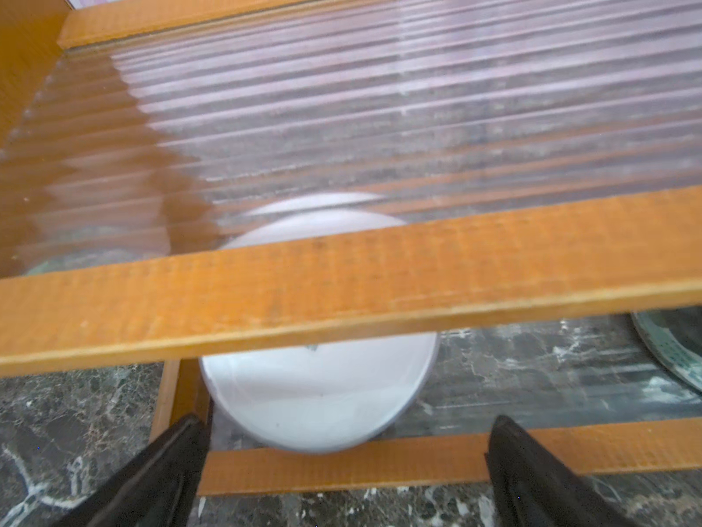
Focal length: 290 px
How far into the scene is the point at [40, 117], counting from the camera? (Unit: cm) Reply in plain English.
The point at [40, 117] appears at a camera distance of 10.2 centimetres.
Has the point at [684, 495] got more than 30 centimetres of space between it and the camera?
No.
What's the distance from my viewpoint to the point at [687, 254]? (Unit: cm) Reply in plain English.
From the lens, the point at [687, 254] is about 5.1 centimetres away.
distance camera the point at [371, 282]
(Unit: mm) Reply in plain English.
The camera is separated from the point at [371, 282] by 55 millimetres.
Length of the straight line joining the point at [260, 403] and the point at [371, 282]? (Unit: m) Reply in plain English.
Going straight from the point at [260, 403] to the point at [371, 282] covers 0.055 metres.
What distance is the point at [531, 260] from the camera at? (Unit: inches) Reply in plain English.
From the lens, the point at [531, 260] is about 2.1 inches away.
